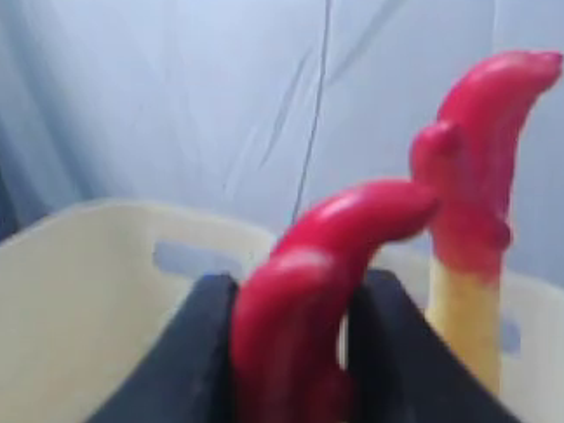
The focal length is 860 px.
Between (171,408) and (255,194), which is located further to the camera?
(255,194)

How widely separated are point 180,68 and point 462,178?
2.254 ft

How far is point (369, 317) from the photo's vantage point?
10.2cm

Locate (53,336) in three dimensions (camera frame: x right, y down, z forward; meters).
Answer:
(-0.158, 0.085, 0.614)

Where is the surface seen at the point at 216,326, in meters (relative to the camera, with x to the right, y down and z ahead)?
(-0.007, 0.013, 0.100)

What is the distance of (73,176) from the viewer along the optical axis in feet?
3.25

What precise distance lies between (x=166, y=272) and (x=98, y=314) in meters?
0.06

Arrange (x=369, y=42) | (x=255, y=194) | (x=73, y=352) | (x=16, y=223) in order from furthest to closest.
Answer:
(x=16, y=223) > (x=255, y=194) > (x=369, y=42) > (x=73, y=352)

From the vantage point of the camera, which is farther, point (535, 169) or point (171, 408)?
point (535, 169)

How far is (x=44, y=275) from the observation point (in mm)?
599

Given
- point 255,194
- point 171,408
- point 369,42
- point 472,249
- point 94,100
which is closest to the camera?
point 171,408

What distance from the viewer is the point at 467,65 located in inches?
25.77

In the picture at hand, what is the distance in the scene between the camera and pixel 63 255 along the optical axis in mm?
613

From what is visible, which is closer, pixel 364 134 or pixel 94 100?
pixel 364 134

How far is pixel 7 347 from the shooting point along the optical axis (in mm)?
580

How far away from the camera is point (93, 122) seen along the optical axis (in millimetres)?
886

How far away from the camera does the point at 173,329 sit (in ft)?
0.33

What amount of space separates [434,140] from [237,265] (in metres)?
0.49

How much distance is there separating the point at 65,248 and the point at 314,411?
0.54 metres

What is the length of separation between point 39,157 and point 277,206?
38.4 centimetres

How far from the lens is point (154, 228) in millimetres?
628

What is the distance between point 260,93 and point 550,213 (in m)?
0.27

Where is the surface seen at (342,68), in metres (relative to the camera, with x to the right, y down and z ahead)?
(0.050, -0.119, 0.707)
